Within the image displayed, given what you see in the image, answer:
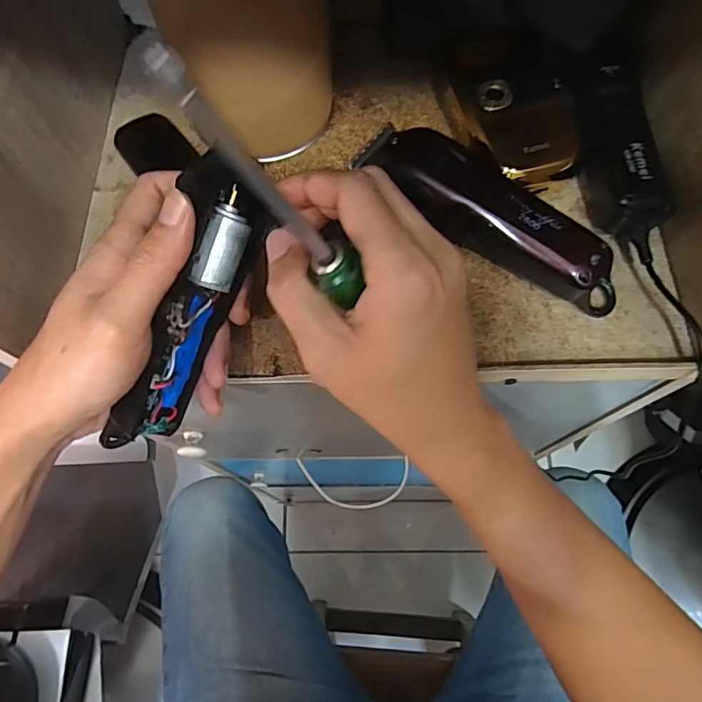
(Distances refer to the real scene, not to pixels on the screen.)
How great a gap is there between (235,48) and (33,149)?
0.411 feet

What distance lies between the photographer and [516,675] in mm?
486

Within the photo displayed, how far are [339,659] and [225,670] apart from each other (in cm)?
12.4

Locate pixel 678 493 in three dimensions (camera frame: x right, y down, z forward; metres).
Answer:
(0.645, 0.280, 0.986)

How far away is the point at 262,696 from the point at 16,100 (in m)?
0.53

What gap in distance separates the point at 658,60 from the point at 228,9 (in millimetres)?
266

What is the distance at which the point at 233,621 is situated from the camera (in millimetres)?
539

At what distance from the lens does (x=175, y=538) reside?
625 millimetres

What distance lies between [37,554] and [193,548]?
530 millimetres

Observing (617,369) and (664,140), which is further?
(664,140)

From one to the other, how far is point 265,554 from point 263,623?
88 millimetres

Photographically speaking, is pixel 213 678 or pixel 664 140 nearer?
pixel 664 140

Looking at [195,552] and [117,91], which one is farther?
[195,552]

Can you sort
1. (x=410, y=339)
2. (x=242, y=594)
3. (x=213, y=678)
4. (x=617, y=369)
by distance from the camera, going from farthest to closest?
(x=242, y=594), (x=213, y=678), (x=617, y=369), (x=410, y=339)

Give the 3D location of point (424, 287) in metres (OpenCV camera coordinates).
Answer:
(0.030, -0.026, 0.203)

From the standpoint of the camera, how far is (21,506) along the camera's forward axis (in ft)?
0.85

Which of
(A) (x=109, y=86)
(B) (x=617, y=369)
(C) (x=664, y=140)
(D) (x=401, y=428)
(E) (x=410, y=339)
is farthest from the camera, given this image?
(A) (x=109, y=86)

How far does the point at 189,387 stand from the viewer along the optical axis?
0.924ft

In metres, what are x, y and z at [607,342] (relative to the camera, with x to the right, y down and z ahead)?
(0.151, -0.005, 0.295)

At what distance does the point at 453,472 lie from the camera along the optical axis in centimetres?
24.3

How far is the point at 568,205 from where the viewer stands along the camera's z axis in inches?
13.09

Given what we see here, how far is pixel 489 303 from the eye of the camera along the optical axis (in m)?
0.31

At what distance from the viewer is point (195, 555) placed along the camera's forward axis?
1.950ft
